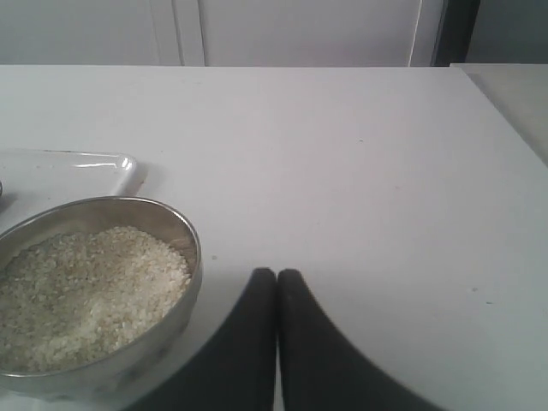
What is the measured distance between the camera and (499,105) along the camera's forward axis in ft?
2.13

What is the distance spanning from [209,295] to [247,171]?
0.593ft

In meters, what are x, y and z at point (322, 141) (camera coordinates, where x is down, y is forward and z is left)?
(-0.059, 0.539, -0.063)

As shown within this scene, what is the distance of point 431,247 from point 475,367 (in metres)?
0.12

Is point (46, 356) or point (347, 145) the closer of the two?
point (46, 356)

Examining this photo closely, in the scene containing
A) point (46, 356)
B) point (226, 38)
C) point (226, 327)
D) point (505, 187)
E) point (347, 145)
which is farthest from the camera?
point (226, 38)

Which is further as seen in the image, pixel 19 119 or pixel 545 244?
pixel 19 119

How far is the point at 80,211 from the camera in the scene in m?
0.31

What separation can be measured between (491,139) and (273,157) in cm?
28.5

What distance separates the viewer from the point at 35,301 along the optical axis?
26.9cm

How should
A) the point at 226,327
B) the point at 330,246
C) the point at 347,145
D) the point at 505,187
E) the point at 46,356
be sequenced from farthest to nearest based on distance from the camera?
the point at 347,145 → the point at 505,187 → the point at 330,246 → the point at 46,356 → the point at 226,327

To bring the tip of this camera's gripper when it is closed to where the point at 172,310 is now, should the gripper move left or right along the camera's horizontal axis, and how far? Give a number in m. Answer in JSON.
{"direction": "left", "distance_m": 0.054}

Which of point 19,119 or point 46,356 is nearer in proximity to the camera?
point 46,356

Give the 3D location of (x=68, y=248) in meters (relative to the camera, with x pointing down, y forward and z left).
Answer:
(0.044, 0.304, 0.147)

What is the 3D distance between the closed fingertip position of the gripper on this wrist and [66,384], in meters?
0.16

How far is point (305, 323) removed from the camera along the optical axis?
81 millimetres

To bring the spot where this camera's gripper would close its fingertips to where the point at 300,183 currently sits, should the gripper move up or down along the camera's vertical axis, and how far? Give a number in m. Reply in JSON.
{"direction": "up", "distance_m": 0.036}

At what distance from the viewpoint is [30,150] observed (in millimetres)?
497

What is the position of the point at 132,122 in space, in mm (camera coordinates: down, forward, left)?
(-89, 575, 191)

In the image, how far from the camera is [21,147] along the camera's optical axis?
51.4cm

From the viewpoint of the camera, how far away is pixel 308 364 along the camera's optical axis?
6.8 centimetres

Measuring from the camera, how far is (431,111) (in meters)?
0.61

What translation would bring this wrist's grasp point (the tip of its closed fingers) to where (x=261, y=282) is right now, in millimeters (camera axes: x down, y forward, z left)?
(-10, -24, 2)

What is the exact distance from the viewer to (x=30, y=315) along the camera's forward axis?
260 millimetres

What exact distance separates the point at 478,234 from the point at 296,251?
174mm

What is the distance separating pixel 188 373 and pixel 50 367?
0.20 metres

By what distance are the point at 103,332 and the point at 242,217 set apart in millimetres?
186
